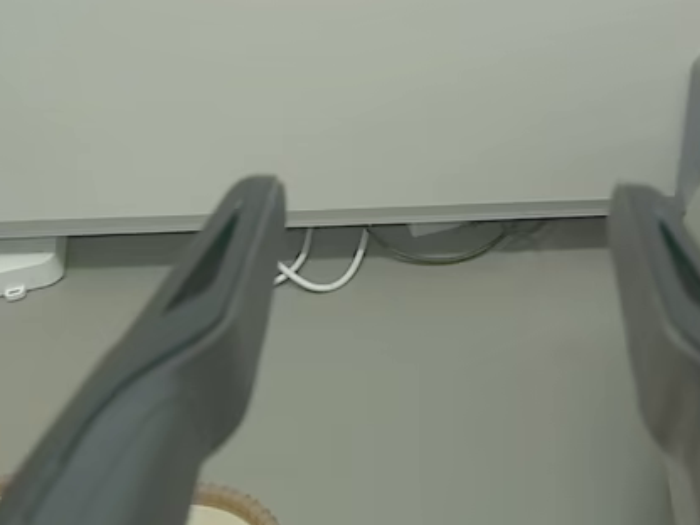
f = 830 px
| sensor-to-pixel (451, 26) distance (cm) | 69.3 |
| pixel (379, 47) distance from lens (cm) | 71.4 |
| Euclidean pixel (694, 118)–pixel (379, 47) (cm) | 30.2 |
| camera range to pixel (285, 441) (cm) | 73.5 |
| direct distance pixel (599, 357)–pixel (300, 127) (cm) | 35.4 |
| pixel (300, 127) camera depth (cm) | 77.6 |
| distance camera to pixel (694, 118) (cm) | 72.8 |
